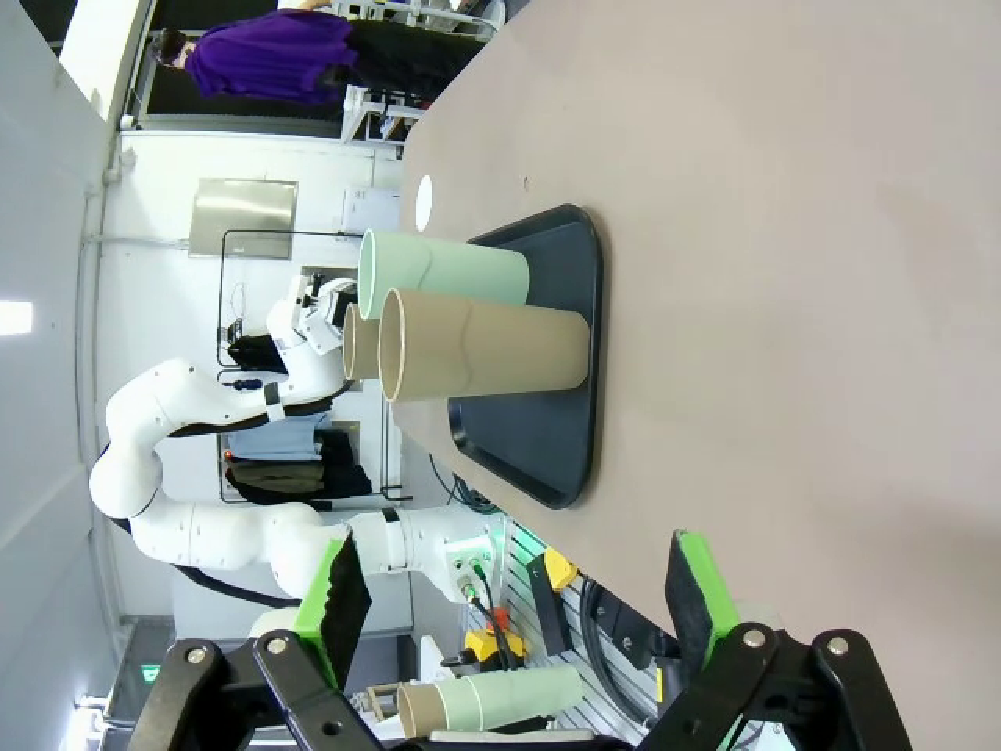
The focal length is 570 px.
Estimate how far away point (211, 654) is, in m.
0.090
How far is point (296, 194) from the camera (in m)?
3.891
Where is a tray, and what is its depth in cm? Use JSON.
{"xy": [534, 438], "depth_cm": 54.4}
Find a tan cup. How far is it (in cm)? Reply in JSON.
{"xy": [446, 344], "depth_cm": 39.1}
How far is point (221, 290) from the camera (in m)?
3.755
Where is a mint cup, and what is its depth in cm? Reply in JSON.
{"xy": [394, 262], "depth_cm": 48.3}
